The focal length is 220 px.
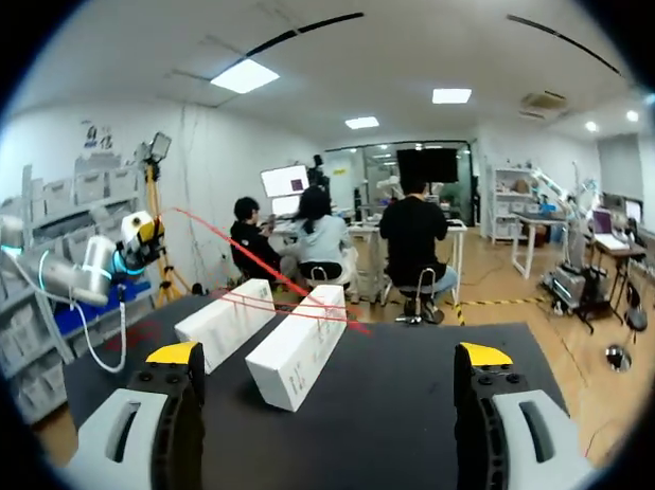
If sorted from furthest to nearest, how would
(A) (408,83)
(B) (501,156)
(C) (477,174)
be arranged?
(C) (477,174)
(B) (501,156)
(A) (408,83)

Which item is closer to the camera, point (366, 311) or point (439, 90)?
point (366, 311)

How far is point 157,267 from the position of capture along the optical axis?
1861 mm

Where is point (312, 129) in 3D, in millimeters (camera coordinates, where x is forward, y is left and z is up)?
(4709, 362, 2689)

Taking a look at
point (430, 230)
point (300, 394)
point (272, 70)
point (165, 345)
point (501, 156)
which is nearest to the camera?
point (300, 394)

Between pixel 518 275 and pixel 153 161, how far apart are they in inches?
163.84

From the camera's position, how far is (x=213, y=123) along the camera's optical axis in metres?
2.62

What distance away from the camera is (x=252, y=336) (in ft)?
1.69

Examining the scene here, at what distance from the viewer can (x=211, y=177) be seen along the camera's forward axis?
107.14 inches

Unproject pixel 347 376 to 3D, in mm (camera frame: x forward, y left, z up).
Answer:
(363, -36, -243)

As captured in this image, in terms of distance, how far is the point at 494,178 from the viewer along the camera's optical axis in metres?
3.23

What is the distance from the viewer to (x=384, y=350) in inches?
16.42

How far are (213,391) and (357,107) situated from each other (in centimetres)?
429.5

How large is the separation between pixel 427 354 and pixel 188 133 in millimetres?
3236

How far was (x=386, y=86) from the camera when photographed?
2.60 m

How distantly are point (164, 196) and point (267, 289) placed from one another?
2.37 meters

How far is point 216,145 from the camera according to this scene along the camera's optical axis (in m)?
2.75

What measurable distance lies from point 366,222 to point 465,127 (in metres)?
4.36

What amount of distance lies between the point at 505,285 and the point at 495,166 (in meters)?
2.74

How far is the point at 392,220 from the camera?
1.49 meters

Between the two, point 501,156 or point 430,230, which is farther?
point 501,156

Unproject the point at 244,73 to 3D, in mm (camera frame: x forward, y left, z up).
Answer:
(1839, 940, 1941)
